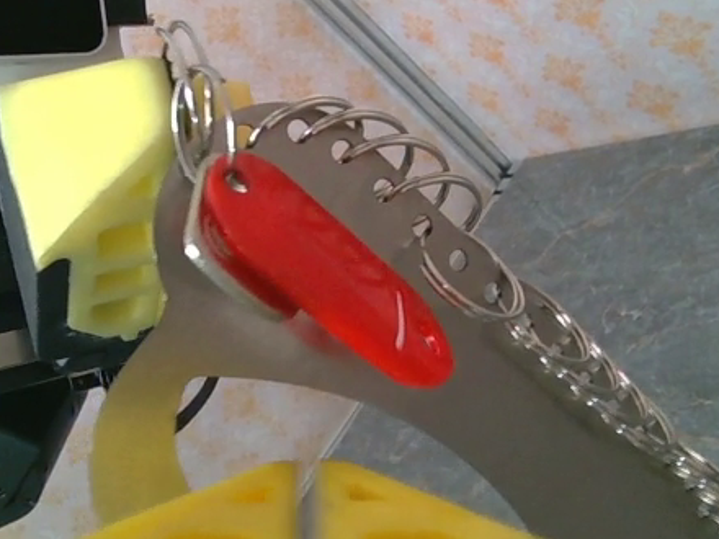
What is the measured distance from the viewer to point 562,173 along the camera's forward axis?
2.519 feet

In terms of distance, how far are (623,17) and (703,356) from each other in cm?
31.6

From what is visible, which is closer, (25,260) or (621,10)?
(25,260)

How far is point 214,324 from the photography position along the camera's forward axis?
103 millimetres

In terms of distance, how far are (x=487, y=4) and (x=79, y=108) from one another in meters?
0.655

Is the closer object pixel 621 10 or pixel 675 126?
pixel 621 10

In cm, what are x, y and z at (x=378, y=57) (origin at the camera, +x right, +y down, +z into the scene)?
(2.4, -28.0, 83.9)

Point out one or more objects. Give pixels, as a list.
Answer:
- keyring [589,378]

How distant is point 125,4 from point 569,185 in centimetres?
63.8

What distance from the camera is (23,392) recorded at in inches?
9.51

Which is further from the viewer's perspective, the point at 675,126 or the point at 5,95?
the point at 675,126

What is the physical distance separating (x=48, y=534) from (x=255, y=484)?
2.535ft

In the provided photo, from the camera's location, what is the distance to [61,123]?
10.4 centimetres

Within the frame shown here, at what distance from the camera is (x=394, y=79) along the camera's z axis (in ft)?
2.805

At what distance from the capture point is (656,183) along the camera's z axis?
0.631 meters

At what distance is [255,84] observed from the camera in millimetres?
791

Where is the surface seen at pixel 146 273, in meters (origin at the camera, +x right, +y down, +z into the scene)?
(-0.042, 0.001, 0.123)

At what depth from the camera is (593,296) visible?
596mm
